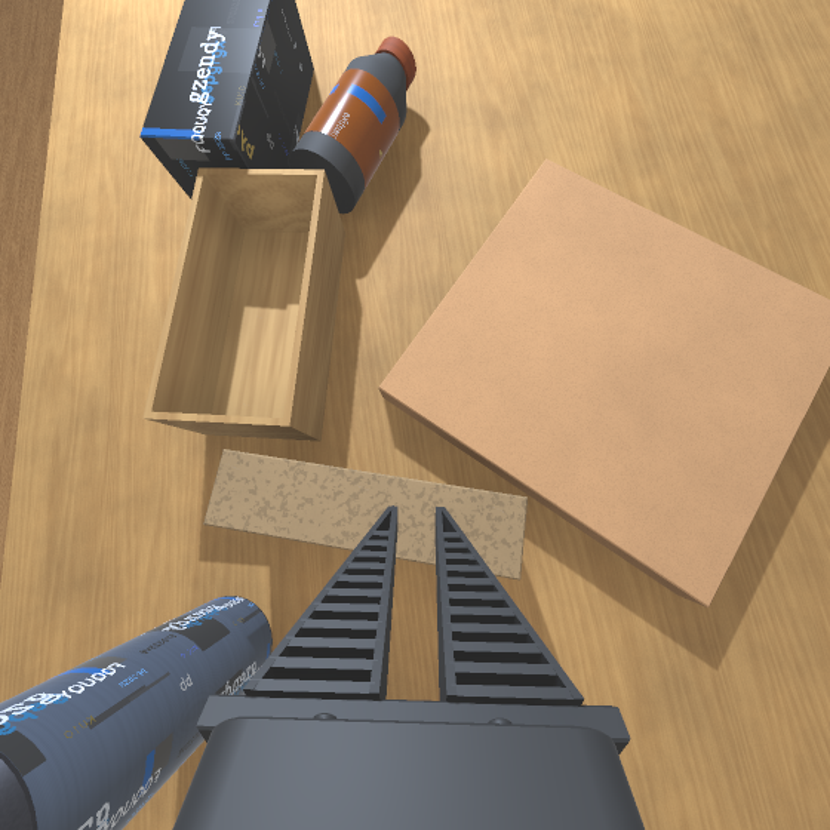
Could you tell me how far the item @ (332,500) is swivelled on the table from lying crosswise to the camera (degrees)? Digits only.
9
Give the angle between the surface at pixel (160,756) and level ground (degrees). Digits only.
90
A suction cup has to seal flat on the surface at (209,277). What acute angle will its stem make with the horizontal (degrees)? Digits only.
0
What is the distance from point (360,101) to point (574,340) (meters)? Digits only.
0.20
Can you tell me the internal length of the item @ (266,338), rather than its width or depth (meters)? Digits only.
0.15
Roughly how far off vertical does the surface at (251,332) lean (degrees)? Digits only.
90
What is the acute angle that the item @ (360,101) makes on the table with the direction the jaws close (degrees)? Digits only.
66
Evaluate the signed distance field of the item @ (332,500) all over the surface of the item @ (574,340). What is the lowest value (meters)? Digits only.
0.01
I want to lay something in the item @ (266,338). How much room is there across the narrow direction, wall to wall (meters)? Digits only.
0.07
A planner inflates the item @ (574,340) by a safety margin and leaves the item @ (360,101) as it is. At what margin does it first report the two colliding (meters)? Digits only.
0.09
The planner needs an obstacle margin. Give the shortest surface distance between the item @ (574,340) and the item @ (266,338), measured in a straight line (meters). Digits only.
0.04
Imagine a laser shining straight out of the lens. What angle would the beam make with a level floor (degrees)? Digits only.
77
